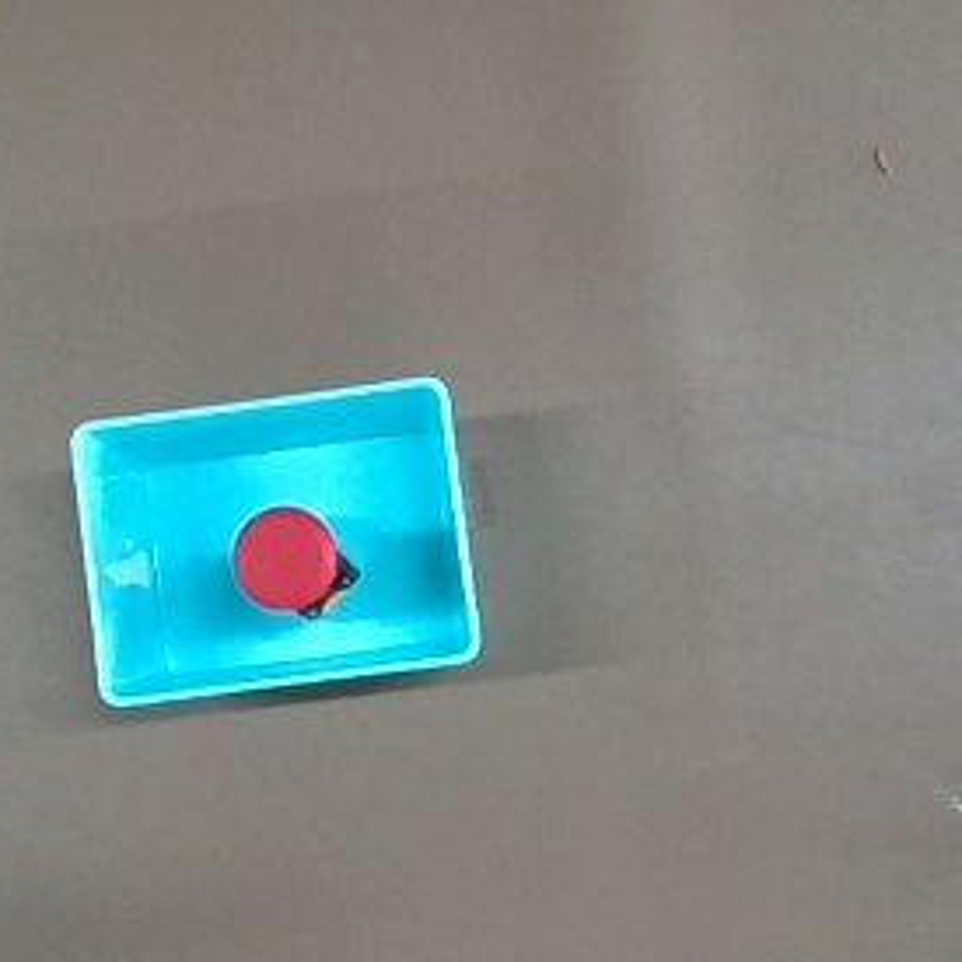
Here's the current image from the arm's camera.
The direction the button at x=278, y=561 must move sideways to be horizontally centred in the image is right.
The translation of the box at x=407, y=582 that puts it where the button at x=278, y=561 is, in camera coordinates, is 4.4 cm to the left, 0.8 cm up and 7.8 cm back.
